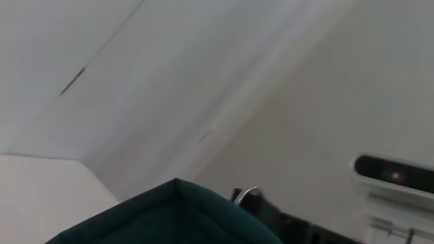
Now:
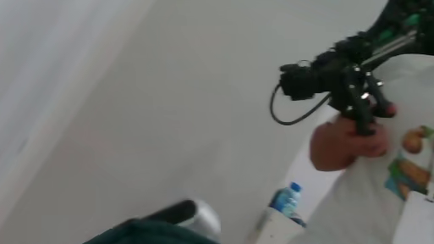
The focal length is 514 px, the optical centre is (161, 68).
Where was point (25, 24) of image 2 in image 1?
[234, 22]
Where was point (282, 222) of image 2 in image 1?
out of view
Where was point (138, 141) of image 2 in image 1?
[313, 151]
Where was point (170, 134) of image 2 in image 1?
[350, 150]
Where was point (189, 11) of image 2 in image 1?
[389, 23]
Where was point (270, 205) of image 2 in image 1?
out of view
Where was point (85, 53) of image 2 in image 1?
[275, 55]
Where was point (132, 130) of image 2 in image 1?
[309, 138]
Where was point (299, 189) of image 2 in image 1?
out of view
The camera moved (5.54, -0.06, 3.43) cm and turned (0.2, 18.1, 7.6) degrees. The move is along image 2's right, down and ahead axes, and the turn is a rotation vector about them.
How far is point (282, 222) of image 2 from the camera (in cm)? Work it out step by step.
In image 1: out of view, so can't triangulate
Estimated depth ≈ 167.6 cm
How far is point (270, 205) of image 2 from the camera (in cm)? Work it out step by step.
In image 1: out of view, so can't triangulate
Estimated depth ≈ 170.1 cm
